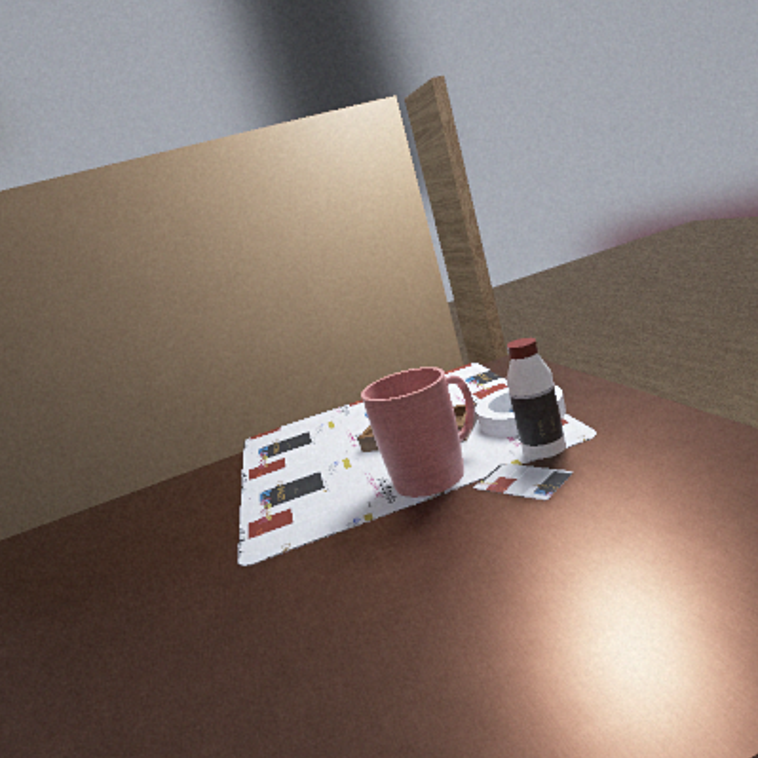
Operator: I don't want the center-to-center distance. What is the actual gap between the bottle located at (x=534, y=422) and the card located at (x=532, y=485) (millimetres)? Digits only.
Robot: 18
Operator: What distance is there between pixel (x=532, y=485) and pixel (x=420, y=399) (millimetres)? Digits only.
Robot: 138
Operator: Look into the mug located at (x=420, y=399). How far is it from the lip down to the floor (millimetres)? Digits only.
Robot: 110
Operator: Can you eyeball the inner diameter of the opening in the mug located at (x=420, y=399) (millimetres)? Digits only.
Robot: 83
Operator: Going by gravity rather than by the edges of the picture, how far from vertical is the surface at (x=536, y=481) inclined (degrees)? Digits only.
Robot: 90
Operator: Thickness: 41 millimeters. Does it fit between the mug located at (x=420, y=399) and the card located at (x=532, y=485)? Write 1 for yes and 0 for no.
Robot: 0
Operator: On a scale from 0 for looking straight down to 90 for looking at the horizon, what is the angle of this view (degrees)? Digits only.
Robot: 74
